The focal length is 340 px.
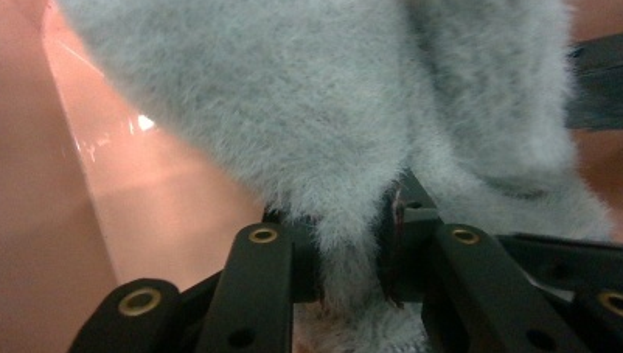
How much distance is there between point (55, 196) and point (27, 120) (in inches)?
1.04

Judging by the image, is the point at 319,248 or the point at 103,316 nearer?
the point at 103,316

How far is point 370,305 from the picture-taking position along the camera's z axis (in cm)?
8.9

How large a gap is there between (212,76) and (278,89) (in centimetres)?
1.6

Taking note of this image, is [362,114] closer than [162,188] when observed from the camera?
Yes

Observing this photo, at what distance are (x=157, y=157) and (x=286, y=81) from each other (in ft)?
0.23

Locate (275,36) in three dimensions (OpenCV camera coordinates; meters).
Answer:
(-0.008, -0.033, 0.079)

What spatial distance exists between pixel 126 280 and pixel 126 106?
0.06 m

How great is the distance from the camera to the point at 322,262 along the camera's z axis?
8.3 centimetres

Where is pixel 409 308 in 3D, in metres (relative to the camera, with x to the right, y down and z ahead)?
(0.026, 0.036, 0.091)

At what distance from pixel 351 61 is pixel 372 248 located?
0.154 feet

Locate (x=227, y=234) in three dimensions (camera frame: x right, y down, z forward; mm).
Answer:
(-31, 21, 124)

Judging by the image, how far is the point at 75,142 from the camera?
122mm

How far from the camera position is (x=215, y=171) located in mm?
128

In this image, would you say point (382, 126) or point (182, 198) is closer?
point (382, 126)

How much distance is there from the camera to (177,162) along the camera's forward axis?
0.13m

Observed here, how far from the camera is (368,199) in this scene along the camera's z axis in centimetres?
8.3

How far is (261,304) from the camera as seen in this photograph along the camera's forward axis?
5.5 cm

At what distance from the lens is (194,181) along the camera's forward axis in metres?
0.13

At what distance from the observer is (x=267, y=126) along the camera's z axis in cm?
7.9

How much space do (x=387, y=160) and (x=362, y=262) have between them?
0.086 ft

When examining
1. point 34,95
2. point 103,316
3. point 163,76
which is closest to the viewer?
point 103,316

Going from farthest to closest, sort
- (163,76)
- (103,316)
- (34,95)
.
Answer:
(34,95), (163,76), (103,316)
